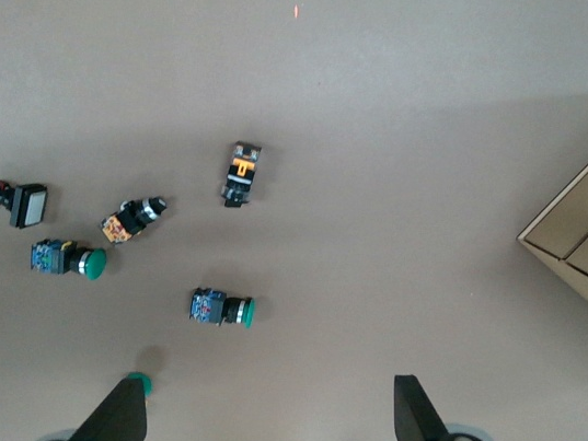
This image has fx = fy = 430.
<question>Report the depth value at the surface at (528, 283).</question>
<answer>21.9 inches</answer>
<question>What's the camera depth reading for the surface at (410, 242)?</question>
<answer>21.2 inches</answer>
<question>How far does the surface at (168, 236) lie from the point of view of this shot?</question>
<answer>21.0 inches</answer>
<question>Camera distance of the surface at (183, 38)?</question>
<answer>18.6 inches</answer>
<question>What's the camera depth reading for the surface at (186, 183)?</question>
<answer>20.3 inches</answer>
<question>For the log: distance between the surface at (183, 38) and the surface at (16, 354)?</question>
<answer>18.7 inches</answer>
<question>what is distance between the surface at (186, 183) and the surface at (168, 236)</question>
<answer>2.9 inches</answer>
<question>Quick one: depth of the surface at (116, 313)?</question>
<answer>22.1 inches</answer>
